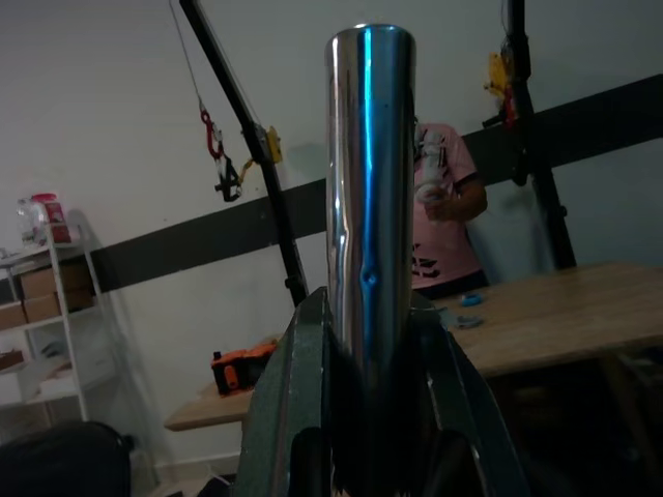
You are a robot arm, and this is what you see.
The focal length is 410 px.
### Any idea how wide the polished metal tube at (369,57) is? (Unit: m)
Around 0.016 meters across.

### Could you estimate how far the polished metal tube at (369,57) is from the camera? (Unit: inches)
3.0 inches or so.

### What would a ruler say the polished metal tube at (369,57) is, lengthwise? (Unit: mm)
I'd put the polished metal tube at (369,57) at 70 millimeters.

